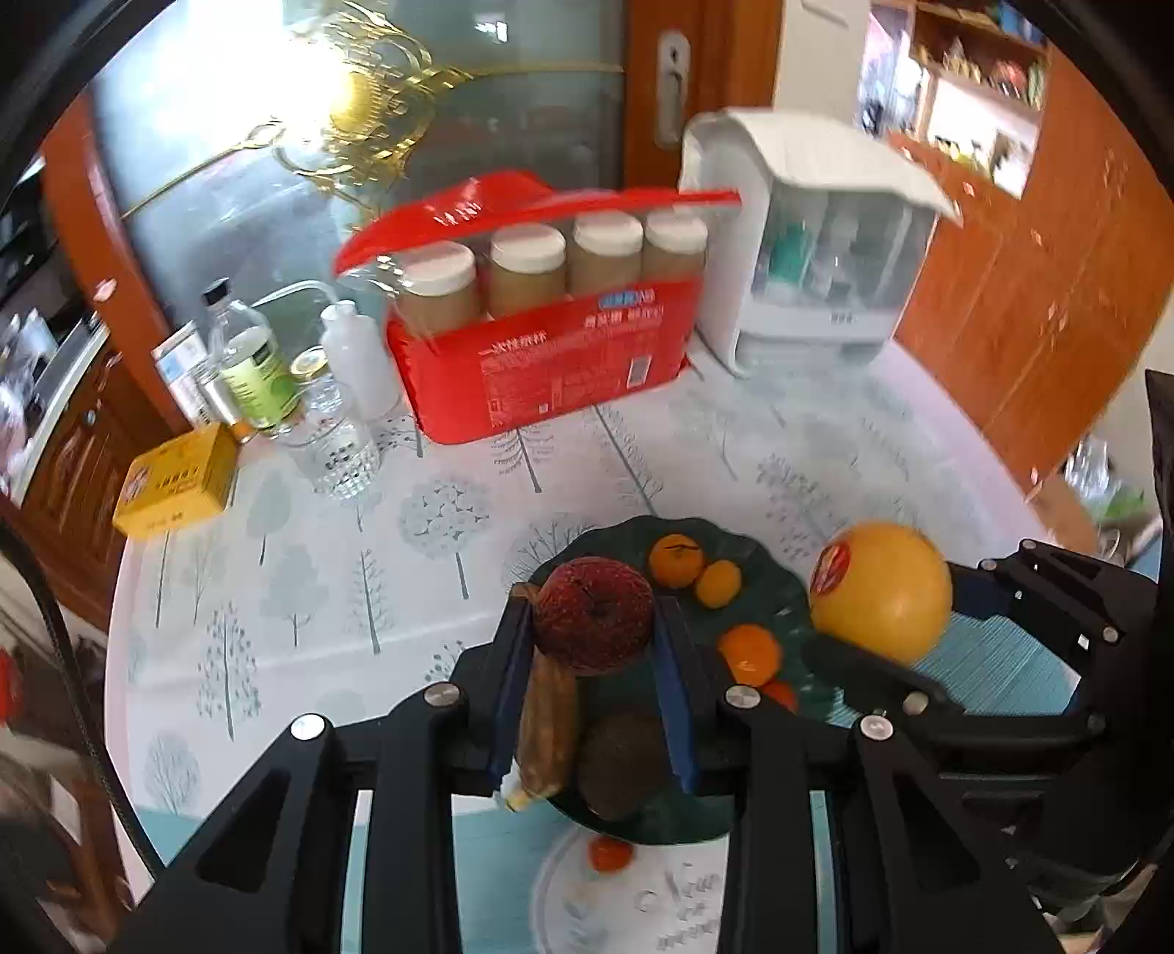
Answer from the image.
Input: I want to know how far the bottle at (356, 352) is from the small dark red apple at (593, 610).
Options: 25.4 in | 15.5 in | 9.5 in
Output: 15.5 in
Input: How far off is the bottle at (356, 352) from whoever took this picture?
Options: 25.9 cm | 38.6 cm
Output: 38.6 cm
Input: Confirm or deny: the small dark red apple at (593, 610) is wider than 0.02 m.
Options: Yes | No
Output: Yes
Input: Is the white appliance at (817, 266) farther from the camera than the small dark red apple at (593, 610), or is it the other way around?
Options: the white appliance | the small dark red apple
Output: the white appliance
